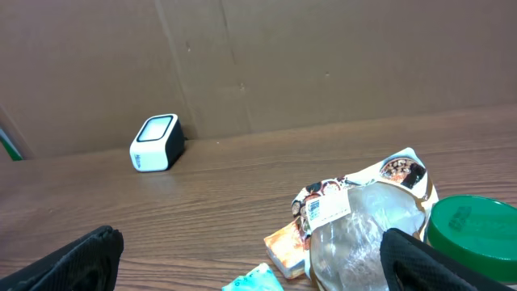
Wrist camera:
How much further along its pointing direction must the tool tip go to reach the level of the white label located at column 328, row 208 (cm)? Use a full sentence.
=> Depth-wise, along the approach, the white label located at column 328, row 208 lies in front of the fingers by 14.2 cm.
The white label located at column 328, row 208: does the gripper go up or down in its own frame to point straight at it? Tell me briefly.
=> You'd move down.
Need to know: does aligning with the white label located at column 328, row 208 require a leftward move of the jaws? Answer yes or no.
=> no
